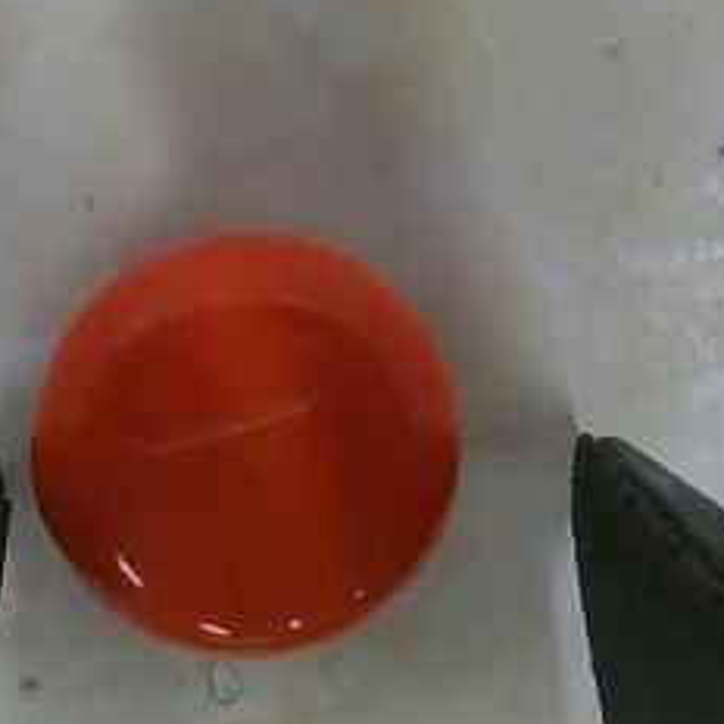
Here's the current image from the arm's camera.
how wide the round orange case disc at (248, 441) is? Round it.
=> About 5 centimeters.
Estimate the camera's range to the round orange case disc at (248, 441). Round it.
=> About 14 centimeters.
